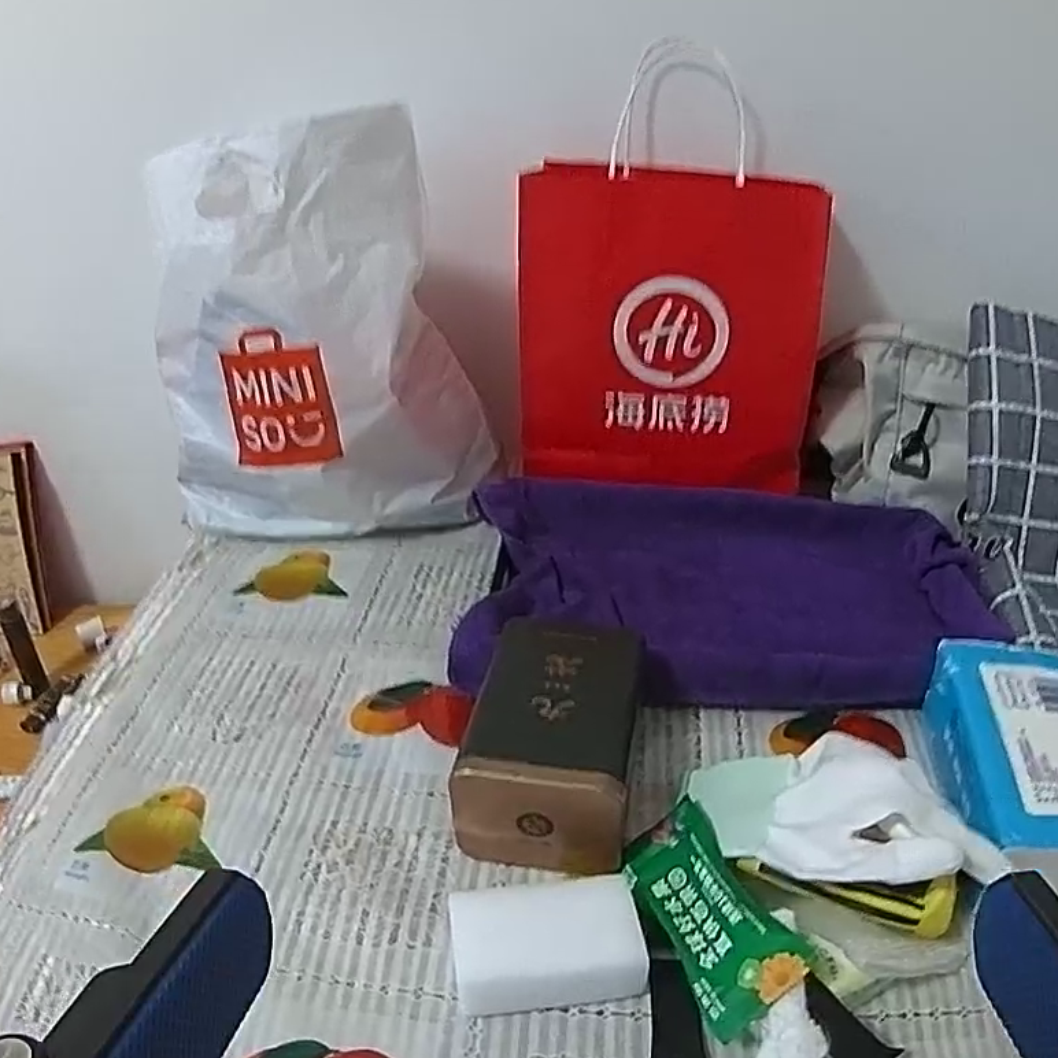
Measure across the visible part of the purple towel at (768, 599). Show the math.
True size ~ 33.8 cm
Edge pixels: (502, 585), (990, 611)
Apparent size = sqrt((990 - 502)**2 + (611 - 585)**2) = 489 px
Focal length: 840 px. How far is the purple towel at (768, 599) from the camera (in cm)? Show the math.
Depth = focal length * true size / apparent size = 840 * 33.8 / 489 = 58.1 cm
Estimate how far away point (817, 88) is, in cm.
59.0
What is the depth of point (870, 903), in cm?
35.1
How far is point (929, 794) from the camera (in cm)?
37.1
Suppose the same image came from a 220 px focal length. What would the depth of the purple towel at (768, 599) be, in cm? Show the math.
Depth = focal length * true size / apparent size = 220 * 33.8 / 489 = 15.2 cm
